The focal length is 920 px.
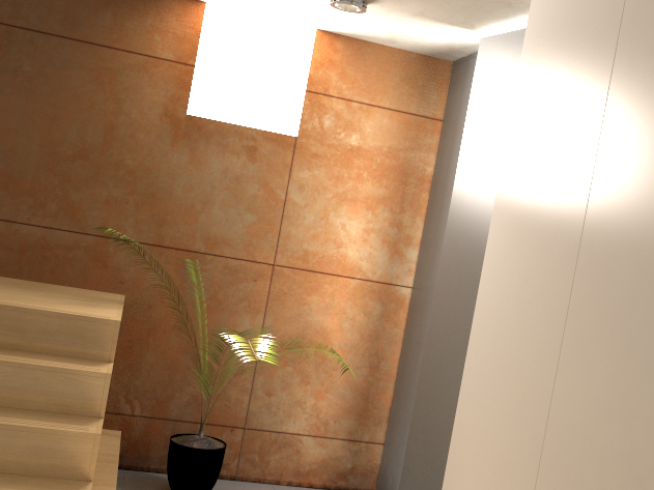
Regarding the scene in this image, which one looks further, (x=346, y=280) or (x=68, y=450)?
(x=346, y=280)

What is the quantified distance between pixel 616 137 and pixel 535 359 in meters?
0.79

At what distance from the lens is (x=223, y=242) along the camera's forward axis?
503 cm

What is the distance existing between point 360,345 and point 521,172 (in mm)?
2064

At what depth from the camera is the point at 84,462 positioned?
348 centimetres

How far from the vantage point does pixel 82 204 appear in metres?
4.88

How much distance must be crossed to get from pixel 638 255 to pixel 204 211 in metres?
2.94

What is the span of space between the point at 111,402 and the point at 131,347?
12.1 inches

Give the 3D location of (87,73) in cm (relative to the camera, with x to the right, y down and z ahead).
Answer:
(-122, -88, 485)

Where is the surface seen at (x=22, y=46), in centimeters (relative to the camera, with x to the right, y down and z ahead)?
(-153, -100, 478)

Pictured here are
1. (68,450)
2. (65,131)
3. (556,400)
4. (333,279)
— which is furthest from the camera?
(333,279)

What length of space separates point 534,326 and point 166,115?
8.55 ft

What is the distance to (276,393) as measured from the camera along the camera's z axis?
5.13 m

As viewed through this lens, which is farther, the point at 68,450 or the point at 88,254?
the point at 88,254

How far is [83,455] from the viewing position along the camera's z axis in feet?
11.4

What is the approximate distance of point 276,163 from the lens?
16.6ft

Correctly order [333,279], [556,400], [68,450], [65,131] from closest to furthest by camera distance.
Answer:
[556,400]
[68,450]
[65,131]
[333,279]

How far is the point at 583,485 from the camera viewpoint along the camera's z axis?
2577 mm

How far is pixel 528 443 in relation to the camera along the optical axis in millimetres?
2963

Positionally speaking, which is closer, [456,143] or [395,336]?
[456,143]

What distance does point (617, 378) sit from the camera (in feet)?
8.18

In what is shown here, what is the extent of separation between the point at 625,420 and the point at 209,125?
3.14 meters

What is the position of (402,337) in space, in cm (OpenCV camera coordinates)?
(44, 53, 526)
